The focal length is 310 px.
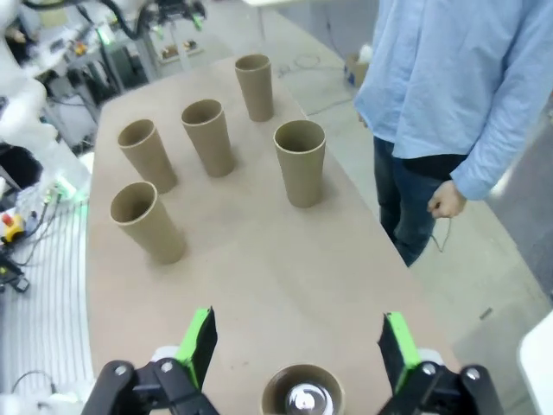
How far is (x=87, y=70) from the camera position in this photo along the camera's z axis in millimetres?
2058

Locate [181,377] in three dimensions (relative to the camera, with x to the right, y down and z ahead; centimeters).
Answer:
(-3.0, 5.0, 8.6)

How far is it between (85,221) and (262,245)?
63.7 cm

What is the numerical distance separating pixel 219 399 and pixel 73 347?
47.3 centimetres

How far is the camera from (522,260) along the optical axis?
135.5 cm

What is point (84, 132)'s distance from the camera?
2287mm

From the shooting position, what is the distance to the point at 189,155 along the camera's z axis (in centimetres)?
74.0

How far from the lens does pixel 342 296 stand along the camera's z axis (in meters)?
0.50

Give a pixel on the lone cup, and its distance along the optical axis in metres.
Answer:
(302, 394), 0.349 metres

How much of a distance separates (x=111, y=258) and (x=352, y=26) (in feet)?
9.55

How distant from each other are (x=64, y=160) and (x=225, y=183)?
0.61 meters

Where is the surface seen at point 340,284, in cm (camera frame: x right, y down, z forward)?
(10.8, 11.4, 51.5)

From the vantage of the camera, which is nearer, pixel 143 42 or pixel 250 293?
pixel 250 293

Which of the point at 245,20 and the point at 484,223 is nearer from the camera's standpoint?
the point at 484,223

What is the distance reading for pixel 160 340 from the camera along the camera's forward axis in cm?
48.7

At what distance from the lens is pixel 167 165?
2.107ft

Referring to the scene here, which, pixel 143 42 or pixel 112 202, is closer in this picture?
pixel 112 202

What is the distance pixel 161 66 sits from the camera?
3.07 metres
